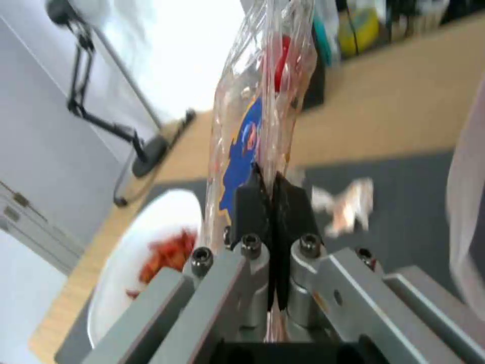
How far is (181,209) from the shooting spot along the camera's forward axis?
47.1 centimetres

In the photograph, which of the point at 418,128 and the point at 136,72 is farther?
the point at 136,72

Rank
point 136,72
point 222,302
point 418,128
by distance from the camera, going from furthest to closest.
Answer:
point 136,72, point 418,128, point 222,302

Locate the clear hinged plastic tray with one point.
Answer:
[258,100]

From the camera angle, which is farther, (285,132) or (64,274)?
(64,274)

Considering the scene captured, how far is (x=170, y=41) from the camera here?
0.771 meters

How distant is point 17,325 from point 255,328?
1.102 metres

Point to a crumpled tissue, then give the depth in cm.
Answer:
(346, 205), 36.1 cm

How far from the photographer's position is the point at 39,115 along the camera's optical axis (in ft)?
3.278

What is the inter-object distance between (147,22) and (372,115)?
67.8 centimetres

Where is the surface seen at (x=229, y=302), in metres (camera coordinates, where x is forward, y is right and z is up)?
(0.071, -0.004, -0.026)

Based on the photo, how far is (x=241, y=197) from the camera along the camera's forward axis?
115mm

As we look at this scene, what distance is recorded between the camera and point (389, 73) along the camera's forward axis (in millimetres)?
498

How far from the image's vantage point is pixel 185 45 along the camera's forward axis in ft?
2.494

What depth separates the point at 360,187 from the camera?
0.361 metres

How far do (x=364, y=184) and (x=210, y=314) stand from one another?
1.166 feet

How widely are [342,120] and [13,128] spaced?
1.150m

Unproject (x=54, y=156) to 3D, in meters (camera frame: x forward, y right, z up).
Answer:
(1.027, -0.795, 0.080)

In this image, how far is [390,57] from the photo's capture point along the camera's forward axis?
1.720 ft
